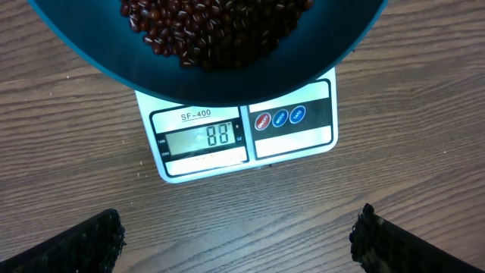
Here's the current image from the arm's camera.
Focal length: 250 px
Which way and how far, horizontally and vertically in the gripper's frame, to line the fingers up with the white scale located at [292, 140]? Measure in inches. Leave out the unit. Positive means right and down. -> [1.6, 0.8]
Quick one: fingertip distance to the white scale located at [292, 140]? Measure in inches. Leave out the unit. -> 4.8
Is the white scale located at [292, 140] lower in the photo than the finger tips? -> no
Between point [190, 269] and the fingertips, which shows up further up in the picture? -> the fingertips
